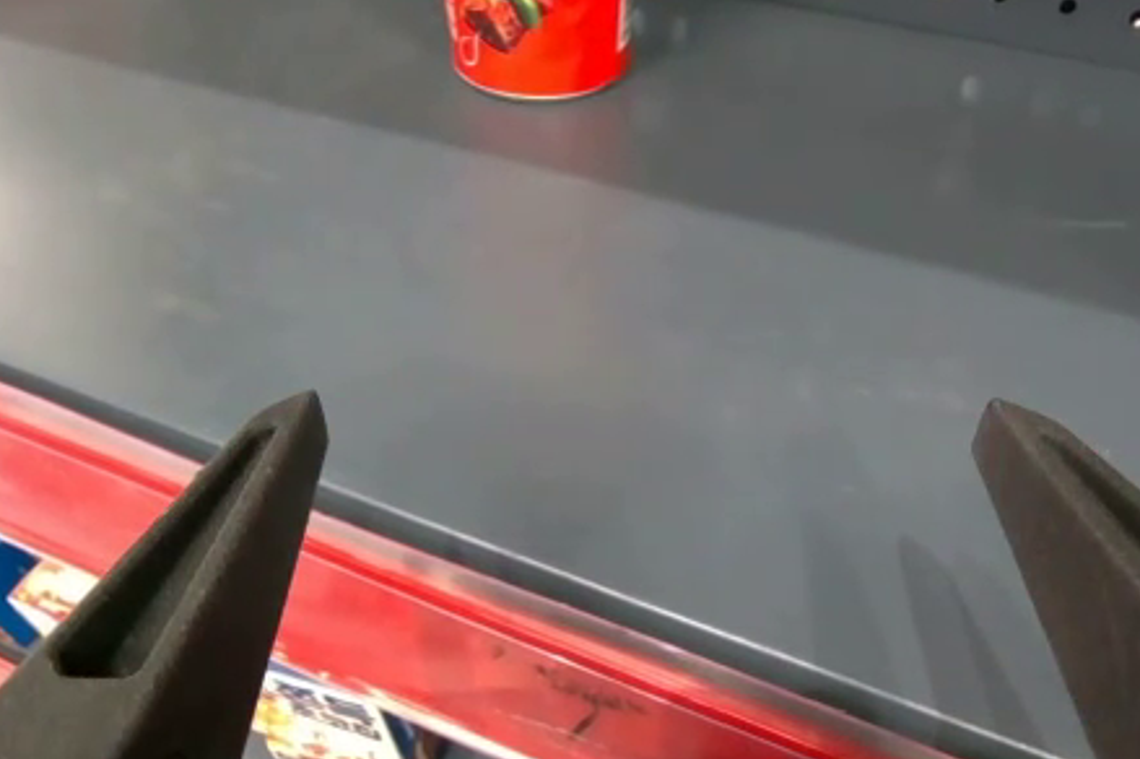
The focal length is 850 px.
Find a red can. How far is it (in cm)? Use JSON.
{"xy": [538, 32], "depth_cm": 32.8}
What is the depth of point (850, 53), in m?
0.37
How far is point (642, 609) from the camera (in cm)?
20.5
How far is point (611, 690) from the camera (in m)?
0.20
